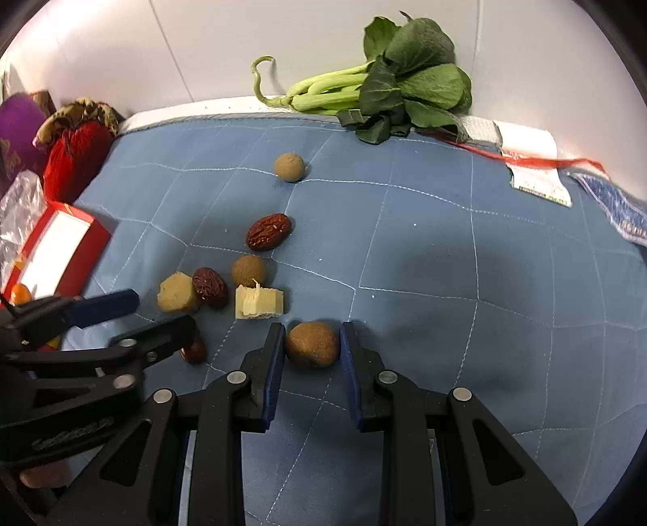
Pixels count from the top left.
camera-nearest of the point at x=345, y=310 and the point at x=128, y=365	the point at x=128, y=365
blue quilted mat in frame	yes
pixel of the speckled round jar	not in frame
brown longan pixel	x=311, y=344
